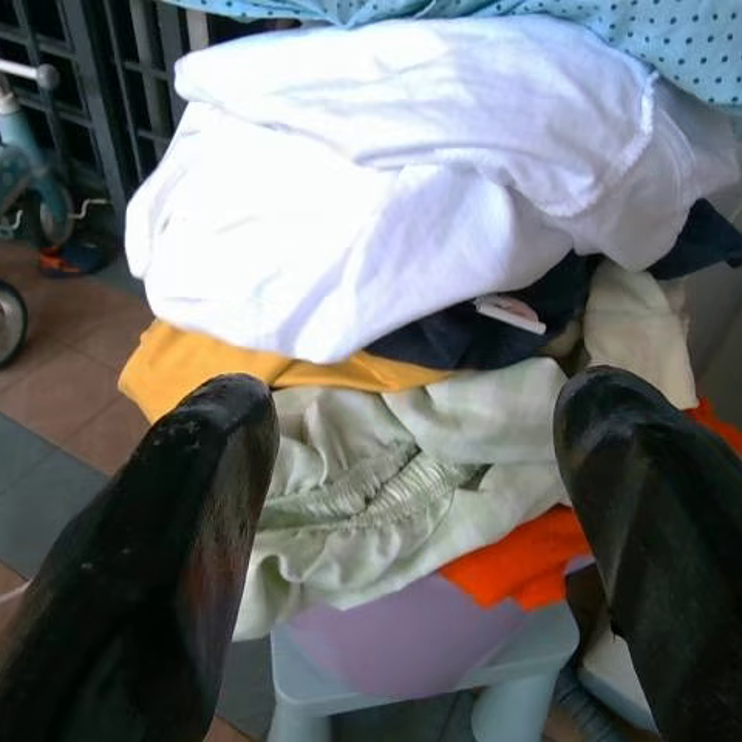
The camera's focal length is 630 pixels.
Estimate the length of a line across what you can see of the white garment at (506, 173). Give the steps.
Actual size ≈ 30.8 cm
Edge pixels: (126, 217), (734, 148)
Size in pixels = √((734 - 126)² + (217 - 148)²) = 612 px
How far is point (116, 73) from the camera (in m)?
1.204
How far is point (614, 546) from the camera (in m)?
0.084
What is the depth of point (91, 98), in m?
1.215
